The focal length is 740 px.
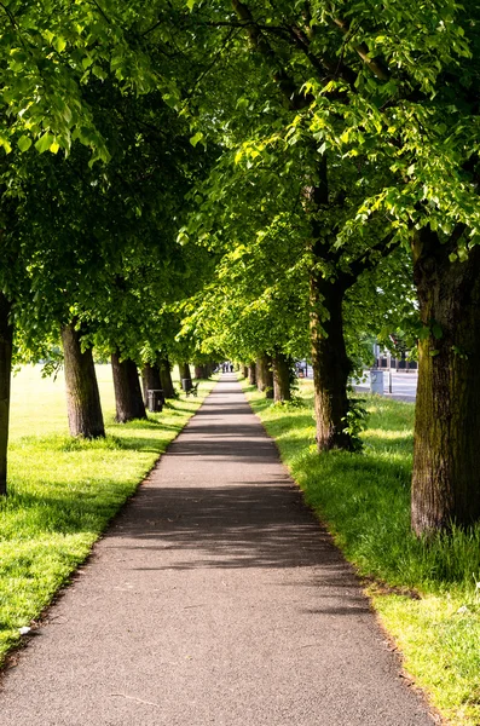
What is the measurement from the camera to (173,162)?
33.5ft

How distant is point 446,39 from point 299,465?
914cm

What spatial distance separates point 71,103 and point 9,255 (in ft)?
15.3

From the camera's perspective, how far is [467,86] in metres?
6.54

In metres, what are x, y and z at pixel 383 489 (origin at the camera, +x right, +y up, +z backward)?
(1.98, -1.74, -10.13)

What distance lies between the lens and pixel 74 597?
6.55 m

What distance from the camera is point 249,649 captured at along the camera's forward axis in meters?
5.22

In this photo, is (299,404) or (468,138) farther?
(299,404)

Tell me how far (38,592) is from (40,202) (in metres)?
5.04

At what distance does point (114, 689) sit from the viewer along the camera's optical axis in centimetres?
457

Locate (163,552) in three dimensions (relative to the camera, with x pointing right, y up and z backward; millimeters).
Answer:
(-852, -2117, -8242)

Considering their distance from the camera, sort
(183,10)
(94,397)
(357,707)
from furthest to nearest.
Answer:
(94,397), (183,10), (357,707)

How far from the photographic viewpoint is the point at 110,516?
10.1 m

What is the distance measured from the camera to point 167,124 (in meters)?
10.4

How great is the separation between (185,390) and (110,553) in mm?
40692

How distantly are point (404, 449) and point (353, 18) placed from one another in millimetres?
10188

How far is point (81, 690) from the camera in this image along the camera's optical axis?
454 cm

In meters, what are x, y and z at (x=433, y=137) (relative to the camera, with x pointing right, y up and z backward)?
(1.51, 1.76, -5.77)

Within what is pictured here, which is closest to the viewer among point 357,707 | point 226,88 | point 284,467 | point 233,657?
point 357,707

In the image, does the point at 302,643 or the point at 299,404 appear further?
the point at 299,404

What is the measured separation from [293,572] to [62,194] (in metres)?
5.54

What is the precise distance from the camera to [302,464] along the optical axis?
536 inches

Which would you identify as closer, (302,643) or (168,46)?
(302,643)
